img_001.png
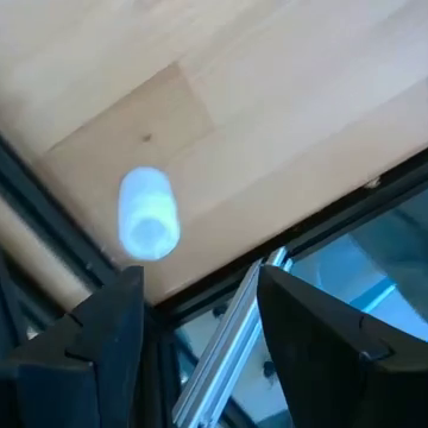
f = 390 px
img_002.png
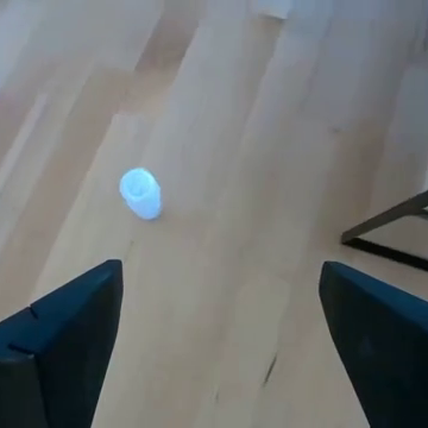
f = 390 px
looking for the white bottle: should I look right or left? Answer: Left.
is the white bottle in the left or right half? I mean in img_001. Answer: Left.
